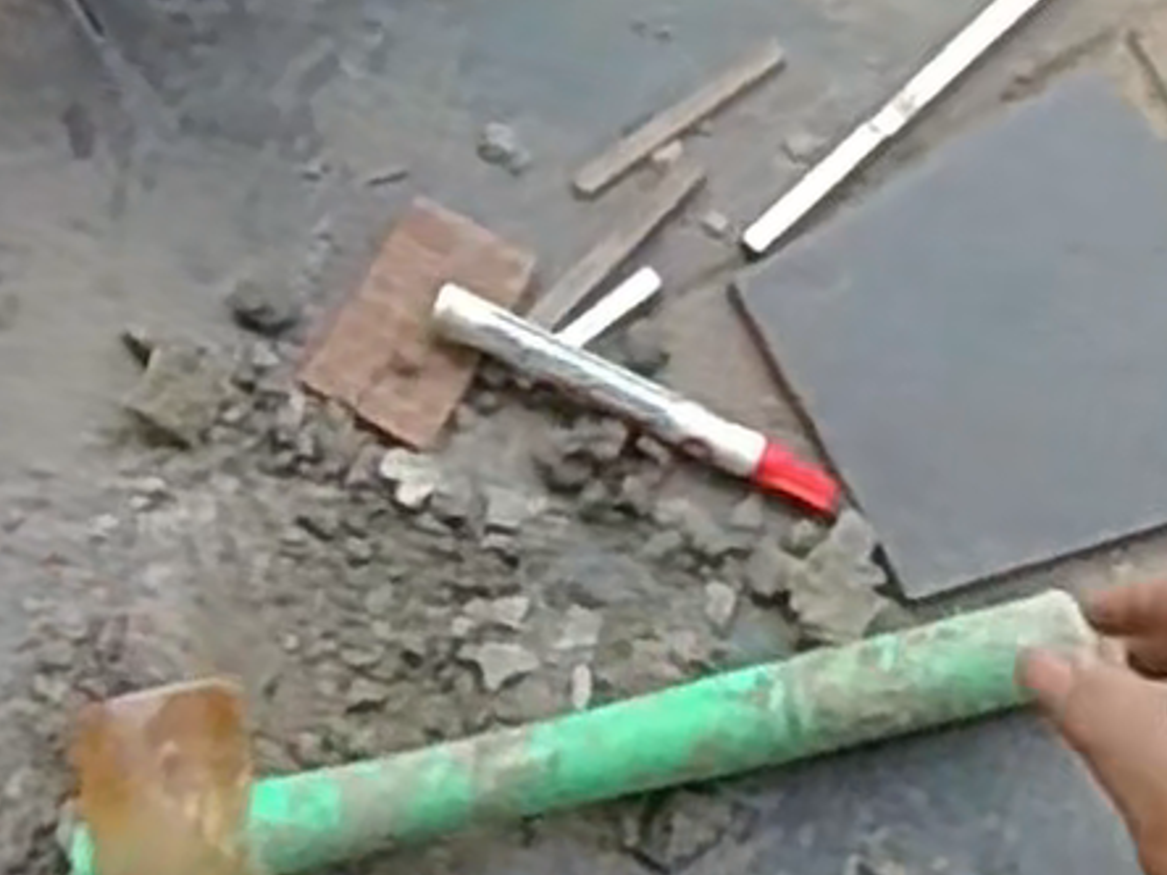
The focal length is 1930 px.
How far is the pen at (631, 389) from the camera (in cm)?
64.0
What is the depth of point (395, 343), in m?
0.654
